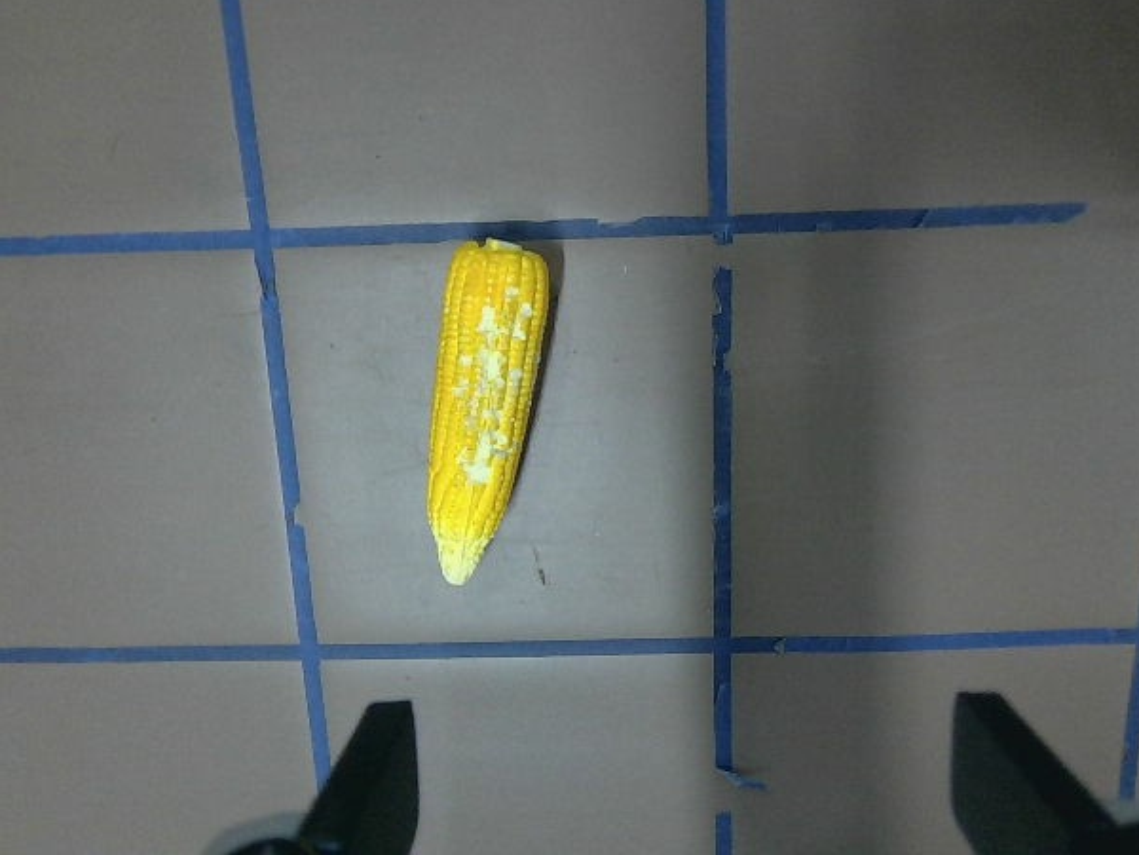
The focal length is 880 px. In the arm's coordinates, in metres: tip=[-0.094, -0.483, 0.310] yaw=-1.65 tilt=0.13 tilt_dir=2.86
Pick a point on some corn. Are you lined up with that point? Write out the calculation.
Corn: pixel (496, 299)
Where the gripper would land: (647, 368)
Gap right in the image ≈ -0.073 m
Gap up in the image ≈ 0.043 m
Image right, in the arm's axes = (cos(yaw), sin(yaw)) = (cos(-1.65), sin(-1.65)) = (-0.079, -0.997)
Image up, in the arm's axes = (-sin(yaw), cos(yaw)) = (0.997, -0.079)
Move = gap right * image right + gap up * image up = -0.073 * (-0.079, -0.997) + 0.043 * (0.997, -0.079) = (0.049, 0.069) m
New position = tip + move = (-0.094, -0.483) + (0.049, 0.069) = (-0.045, -0.414) m
Length of the move = sqrt(0.049^2 + 0.069^2) = 0.085 m
Lined up (within 0.02 m)? 0.085 >= 0.02, so no
